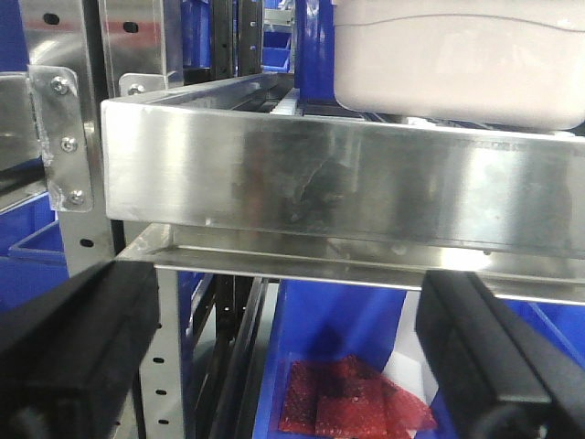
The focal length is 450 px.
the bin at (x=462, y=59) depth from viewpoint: 45.9 centimetres
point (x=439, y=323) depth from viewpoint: 10.0 centimetres
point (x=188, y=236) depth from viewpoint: 28.4 centimetres
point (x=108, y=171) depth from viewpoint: 24.4 centimetres
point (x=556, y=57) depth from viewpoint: 43.5 centimetres
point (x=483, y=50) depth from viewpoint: 45.0 centimetres
